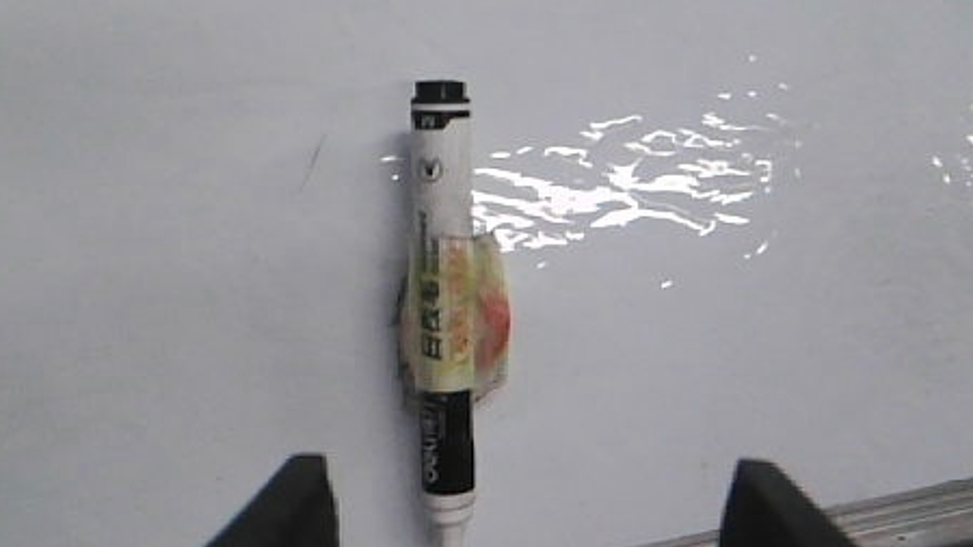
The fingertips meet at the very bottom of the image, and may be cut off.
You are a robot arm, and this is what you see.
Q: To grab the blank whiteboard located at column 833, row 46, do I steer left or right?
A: Right
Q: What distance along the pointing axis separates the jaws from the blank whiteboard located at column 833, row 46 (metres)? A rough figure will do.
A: ~0.21 metres
